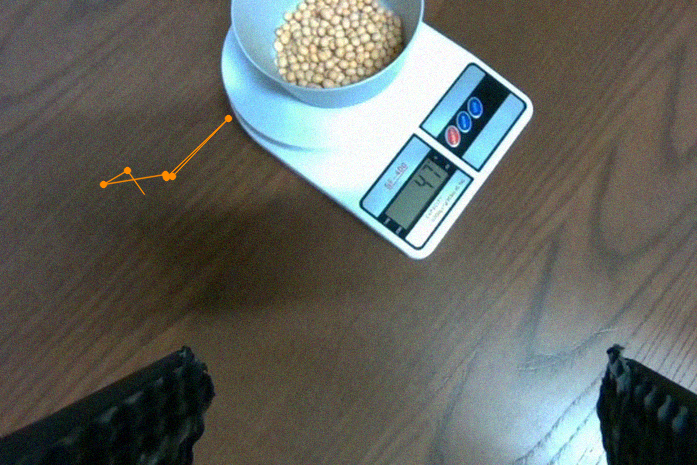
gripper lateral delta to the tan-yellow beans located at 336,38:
4.9 cm left
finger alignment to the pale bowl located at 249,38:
10.0 cm left; 6.7 cm up
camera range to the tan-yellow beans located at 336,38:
28.7 cm
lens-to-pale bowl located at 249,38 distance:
26.4 cm
